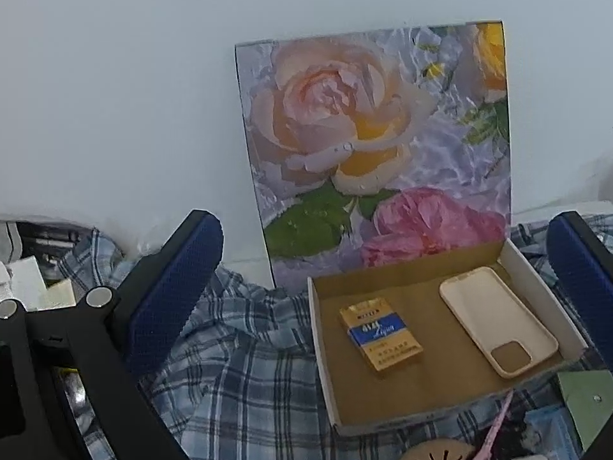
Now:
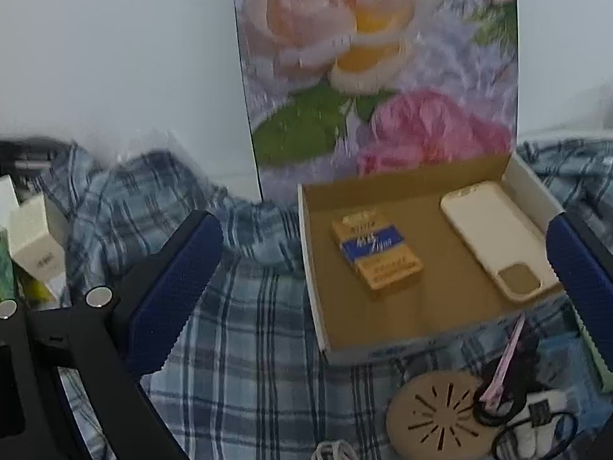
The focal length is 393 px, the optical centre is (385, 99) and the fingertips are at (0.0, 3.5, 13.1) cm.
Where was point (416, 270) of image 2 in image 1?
[416, 353]
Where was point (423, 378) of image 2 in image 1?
[422, 445]
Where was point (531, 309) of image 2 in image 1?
[520, 384]
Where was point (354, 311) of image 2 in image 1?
[361, 388]
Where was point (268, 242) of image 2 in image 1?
[282, 328]
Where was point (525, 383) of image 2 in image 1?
[511, 450]
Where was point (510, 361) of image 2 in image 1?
[499, 429]
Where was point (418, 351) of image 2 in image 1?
[418, 423]
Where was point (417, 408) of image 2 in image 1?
out of view
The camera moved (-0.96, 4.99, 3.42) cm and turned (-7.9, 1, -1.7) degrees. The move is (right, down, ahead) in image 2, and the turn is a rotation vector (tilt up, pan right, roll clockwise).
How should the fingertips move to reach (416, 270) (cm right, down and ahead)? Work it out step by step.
Same point in image 1: (416, 353)
Lens distortion: too large to triangulate
Estimated depth ≈ 31.4 cm
Right of the camera ≈ 2.7 cm
Down from the camera ≈ 14.7 cm
From the fingertips = (right, down, depth) - fingertips = (2.7, 14.7, 31.4) - (0.0, 3.5, 13.1) = (2.7, 11.2, 18.3) cm
Between the fingers? no
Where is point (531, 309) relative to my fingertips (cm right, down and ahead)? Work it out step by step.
Same point in image 1: (520, 384)
Lens distortion: too large to triangulate
Estimated depth ≈ 26.5 cm
Right of the camera ≈ 11.6 cm
Down from the camera ≈ 16.7 cm
From the fingertips = (right, down, depth) - fingertips = (11.6, 16.7, 26.5) - (0.0, 3.5, 13.1) = (11.6, 13.2, 13.4) cm
Between the fingers? no
